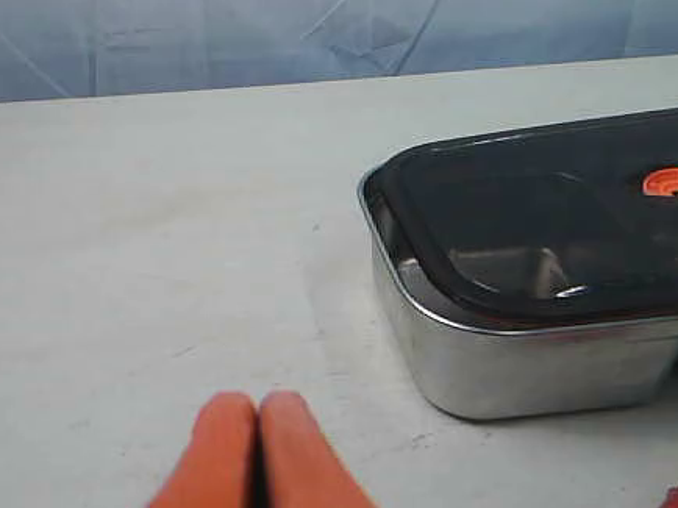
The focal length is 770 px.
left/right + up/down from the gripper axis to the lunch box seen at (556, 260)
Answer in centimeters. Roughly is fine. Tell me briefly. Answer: Move the gripper 12 centimeters right and 4 centimeters down.
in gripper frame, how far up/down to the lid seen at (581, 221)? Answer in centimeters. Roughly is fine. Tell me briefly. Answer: Move the gripper 3 centimeters down.
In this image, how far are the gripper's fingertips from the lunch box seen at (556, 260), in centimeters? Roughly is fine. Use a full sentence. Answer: The lunch box seen at (556, 260) is located 23 centimeters from the end effector's fingertips.
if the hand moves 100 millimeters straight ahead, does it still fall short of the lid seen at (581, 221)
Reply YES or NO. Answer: YES.
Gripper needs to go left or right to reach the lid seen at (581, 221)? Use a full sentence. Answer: The lid seen at (581, 221) is positioned to the gripper's right.
